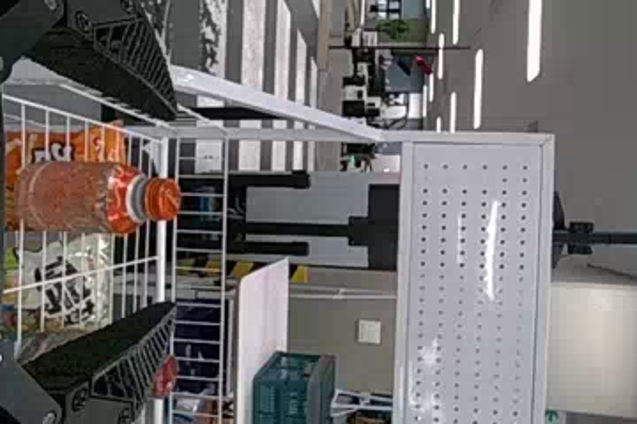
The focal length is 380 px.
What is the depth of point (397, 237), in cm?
140.4
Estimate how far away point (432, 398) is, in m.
0.51
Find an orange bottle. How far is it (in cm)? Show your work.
Pixel: (76, 198)
Opposite edges: (16, 198), (179, 198)
Apparent span = 179 - 16 = 163 px
True span ≈ 13.4 cm
Depth = focal length * true span / apparent span = 380 * 13.4 / 163 = 31.2 cm
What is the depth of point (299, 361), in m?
1.53
